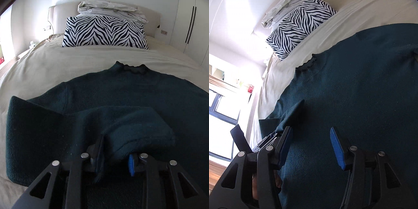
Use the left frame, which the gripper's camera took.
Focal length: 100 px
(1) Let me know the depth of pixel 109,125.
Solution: 0.128 m
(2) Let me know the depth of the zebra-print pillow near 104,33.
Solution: 0.519 m
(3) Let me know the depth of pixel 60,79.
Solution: 0.240 m
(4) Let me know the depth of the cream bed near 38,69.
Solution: 0.303 m
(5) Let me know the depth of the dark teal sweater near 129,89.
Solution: 0.208 m
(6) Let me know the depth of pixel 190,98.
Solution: 0.201 m
